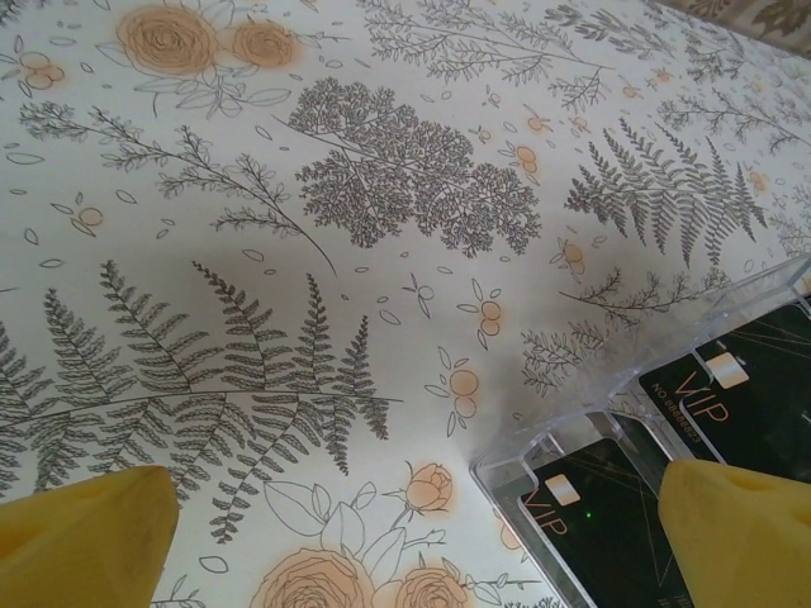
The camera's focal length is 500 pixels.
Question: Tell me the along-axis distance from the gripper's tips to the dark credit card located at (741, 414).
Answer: That'd be 0.059 m.

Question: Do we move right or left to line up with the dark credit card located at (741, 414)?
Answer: Right, I think.

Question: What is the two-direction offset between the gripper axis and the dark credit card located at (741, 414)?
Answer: It's 0.107 m right and 0.031 m down in the gripper's frame.

